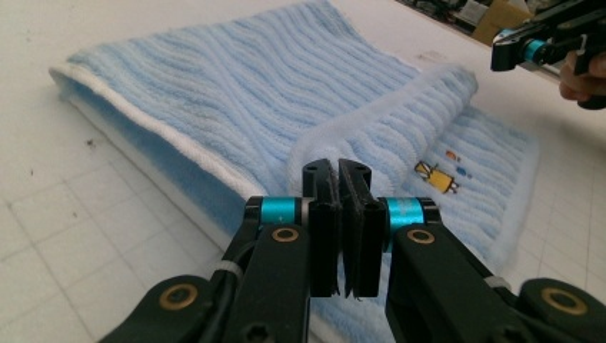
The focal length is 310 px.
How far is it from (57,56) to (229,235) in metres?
0.171

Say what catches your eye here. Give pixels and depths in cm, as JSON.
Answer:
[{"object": "towel", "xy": [236, 92], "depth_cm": 20.1}]

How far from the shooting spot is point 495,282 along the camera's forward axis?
0.208 feet

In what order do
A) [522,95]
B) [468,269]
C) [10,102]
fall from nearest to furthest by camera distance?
[468,269] → [10,102] → [522,95]

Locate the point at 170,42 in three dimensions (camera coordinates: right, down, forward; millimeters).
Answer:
(-87, -85, 202)

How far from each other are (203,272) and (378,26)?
380 millimetres

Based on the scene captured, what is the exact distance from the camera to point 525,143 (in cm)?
26.8

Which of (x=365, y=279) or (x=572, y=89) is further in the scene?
(x=572, y=89)

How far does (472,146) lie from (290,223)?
8.48 inches

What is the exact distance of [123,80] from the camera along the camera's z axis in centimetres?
17.6

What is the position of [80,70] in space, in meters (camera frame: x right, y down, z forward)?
(-0.118, -0.054, 0.163)

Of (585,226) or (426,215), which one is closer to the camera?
(426,215)

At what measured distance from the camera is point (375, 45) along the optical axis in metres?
0.347

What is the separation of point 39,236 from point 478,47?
51.6 cm

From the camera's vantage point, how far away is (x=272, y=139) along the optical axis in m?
0.182

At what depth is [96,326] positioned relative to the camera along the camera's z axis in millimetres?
103

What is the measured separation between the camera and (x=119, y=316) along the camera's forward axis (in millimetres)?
106

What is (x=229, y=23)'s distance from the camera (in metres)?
0.239
